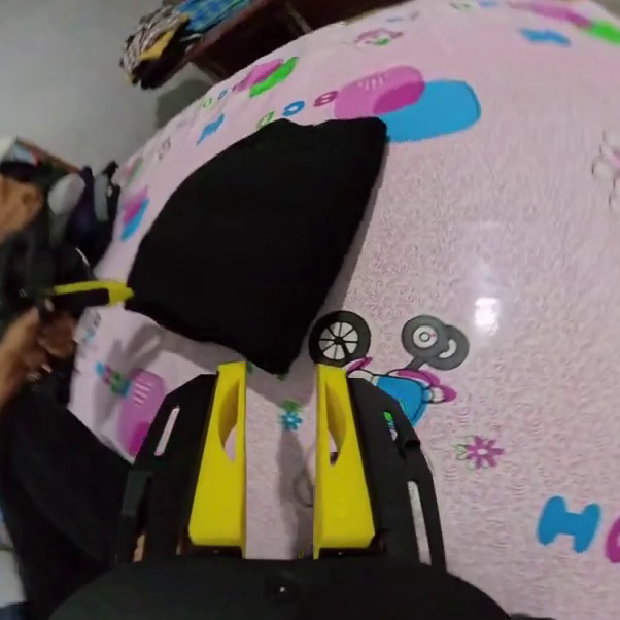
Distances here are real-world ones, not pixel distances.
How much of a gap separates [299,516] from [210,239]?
0.941 feet

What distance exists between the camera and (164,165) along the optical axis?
2.533ft

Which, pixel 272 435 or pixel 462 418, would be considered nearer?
pixel 462 418

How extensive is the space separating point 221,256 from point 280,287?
7.6 centimetres

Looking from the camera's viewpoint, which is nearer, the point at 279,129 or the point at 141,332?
the point at 279,129

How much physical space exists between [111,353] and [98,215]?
0.564m

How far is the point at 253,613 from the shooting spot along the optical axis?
0.101 ft

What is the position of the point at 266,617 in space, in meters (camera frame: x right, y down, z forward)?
(-0.006, 0.051, 0.030)

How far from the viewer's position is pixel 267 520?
8.93 inches

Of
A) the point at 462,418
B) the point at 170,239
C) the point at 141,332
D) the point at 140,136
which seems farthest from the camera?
the point at 140,136

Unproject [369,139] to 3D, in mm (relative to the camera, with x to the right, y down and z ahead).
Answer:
(70, -196, 306)

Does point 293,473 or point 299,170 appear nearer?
point 293,473

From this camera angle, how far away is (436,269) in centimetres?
24.6

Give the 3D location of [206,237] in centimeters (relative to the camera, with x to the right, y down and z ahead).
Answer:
(-10.8, -8.0, 29.6)

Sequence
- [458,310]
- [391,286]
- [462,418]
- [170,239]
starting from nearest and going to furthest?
1. [462,418]
2. [458,310]
3. [391,286]
4. [170,239]

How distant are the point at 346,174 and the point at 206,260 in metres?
0.168

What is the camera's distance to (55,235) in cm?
68.4

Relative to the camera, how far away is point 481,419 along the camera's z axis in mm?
183

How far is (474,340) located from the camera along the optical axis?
0.208 metres

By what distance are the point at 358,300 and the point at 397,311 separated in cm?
3.9

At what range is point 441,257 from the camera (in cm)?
24.6

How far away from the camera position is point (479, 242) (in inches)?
9.15

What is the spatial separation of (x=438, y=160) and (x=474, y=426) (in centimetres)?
26.5
